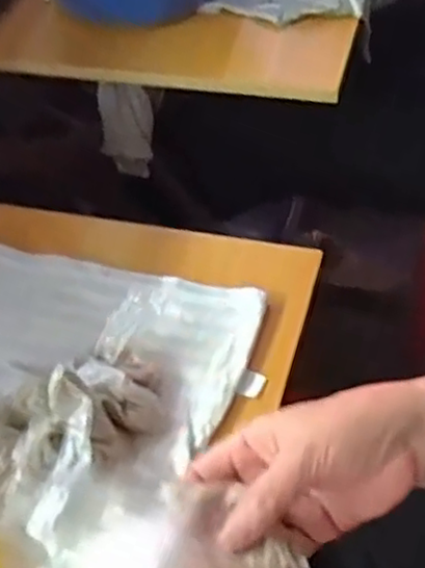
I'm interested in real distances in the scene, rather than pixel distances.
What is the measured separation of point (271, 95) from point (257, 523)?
17.81 inches

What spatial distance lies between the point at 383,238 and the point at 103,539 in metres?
0.840

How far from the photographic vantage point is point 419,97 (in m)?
0.804

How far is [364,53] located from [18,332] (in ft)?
1.591

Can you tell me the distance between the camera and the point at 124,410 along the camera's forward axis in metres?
0.492

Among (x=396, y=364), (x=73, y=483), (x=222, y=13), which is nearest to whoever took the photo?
(x=73, y=483)

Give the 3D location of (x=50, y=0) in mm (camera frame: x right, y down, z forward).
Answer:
(-162, -281, 781)

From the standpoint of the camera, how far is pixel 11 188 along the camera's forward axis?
1.271 metres

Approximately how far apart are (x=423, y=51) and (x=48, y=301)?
1.576 feet

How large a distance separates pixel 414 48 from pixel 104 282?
431 millimetres

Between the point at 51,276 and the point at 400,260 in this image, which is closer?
the point at 51,276

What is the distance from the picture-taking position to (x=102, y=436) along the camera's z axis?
18.71 inches

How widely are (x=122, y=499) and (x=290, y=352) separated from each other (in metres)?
0.178

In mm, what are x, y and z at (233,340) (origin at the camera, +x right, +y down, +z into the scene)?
(16, 44, 531)

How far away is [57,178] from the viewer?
1277mm

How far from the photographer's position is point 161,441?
0.492m

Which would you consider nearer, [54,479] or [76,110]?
[54,479]

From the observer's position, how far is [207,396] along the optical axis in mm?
513

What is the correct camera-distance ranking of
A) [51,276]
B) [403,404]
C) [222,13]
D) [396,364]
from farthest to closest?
[396,364]
[222,13]
[51,276]
[403,404]

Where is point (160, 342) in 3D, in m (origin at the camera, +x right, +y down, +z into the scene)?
(-0.040, 0.048, 0.560)

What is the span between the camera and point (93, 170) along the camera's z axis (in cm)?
127.0

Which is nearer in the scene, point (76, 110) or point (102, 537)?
point (102, 537)

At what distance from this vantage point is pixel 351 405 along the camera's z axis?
1.177ft
